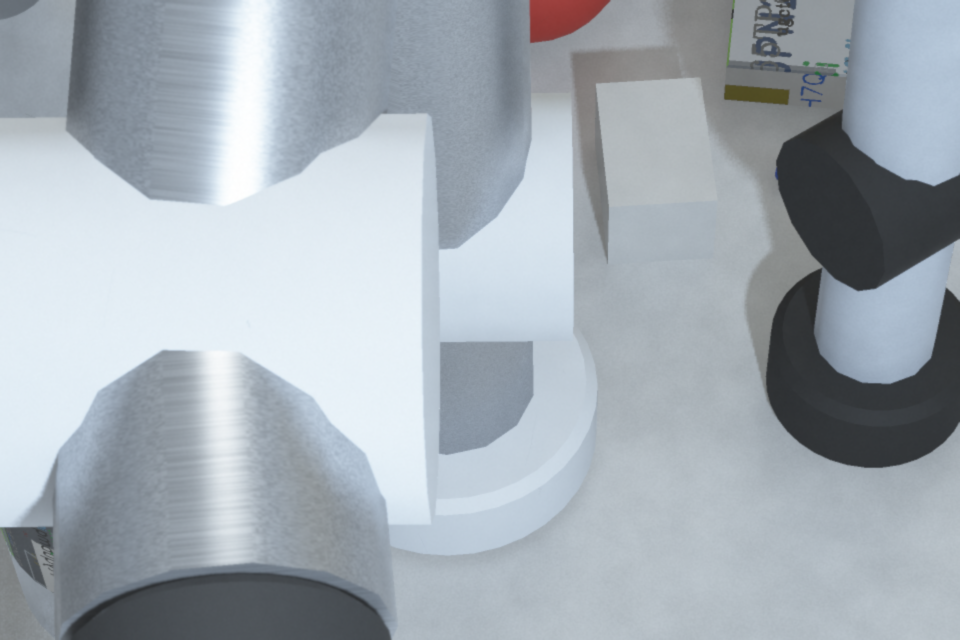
Input: Estimate the real-world distance between pixel [121, 114] and pixel [461, 485].
Output: 42.3 centimeters
Input: what depth is pixel [24, 482] at
Output: 48.2 centimeters
Input: Is pixel [829, 483] more in the foreground than pixel [290, 142]? Reply YES or NO.
Output: NO
